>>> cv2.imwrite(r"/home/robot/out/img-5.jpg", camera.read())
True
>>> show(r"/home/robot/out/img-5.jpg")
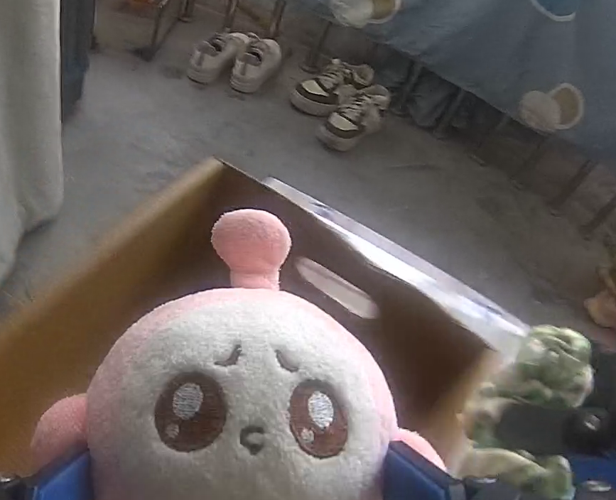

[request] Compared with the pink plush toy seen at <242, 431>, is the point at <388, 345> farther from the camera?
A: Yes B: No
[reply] A
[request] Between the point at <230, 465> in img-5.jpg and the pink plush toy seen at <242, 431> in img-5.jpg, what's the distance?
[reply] 0.3 inches
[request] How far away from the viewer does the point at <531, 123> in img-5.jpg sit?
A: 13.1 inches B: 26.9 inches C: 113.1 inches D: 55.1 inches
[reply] D
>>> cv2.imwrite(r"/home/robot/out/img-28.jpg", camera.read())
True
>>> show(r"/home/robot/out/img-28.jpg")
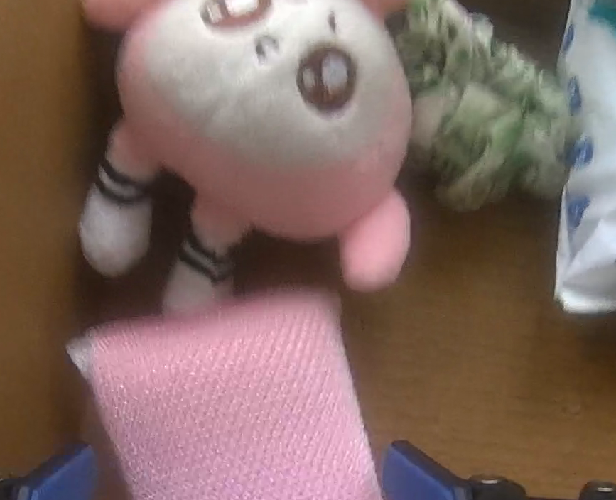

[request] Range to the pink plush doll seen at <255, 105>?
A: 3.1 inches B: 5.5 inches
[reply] B
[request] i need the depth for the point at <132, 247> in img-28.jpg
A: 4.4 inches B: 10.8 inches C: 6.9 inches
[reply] C
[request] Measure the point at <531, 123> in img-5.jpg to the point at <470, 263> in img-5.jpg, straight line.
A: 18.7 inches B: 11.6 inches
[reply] A
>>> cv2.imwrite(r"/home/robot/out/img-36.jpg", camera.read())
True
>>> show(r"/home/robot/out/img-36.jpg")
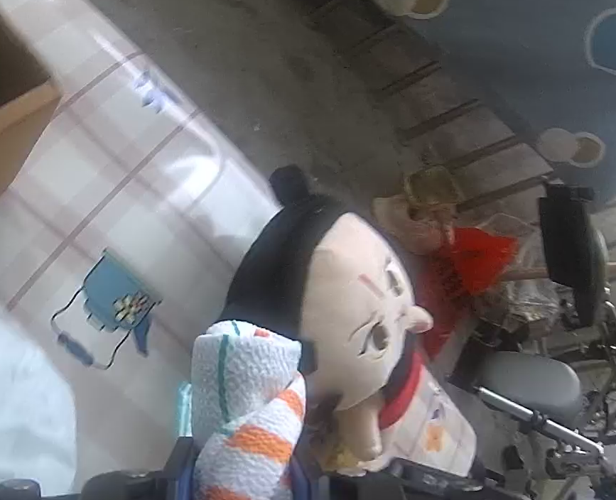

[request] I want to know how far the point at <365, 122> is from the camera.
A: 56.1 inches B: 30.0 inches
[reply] A
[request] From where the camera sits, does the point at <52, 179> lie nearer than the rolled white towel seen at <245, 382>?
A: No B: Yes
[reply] A
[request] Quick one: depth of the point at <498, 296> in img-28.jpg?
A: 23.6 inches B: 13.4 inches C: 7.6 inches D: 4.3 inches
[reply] C
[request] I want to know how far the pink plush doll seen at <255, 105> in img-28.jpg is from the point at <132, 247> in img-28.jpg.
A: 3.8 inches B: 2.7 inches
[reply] B
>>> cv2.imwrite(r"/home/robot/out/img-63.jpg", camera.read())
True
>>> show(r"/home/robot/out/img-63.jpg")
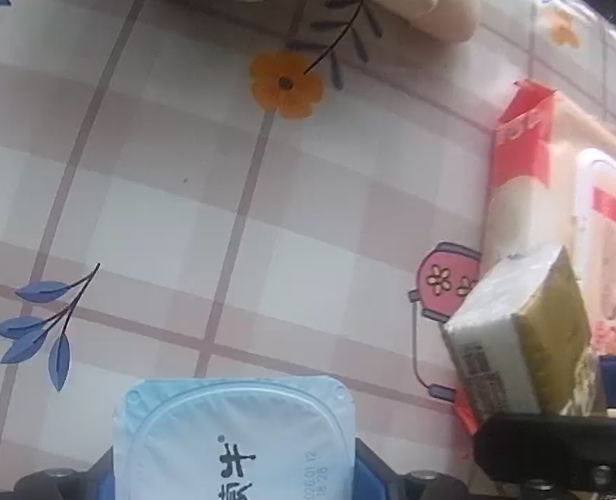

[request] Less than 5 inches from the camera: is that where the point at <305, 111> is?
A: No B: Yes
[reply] A
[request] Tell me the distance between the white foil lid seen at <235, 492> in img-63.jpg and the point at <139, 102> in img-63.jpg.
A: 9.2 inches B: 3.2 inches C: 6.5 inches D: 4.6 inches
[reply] C
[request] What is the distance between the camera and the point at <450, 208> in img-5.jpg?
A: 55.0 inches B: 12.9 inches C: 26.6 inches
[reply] A
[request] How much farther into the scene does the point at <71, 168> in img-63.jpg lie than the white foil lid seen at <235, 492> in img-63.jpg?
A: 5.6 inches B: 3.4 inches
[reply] B
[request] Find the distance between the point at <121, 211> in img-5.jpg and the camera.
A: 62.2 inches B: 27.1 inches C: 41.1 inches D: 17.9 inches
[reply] C
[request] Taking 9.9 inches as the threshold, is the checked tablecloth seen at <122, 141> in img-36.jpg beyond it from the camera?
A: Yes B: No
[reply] A
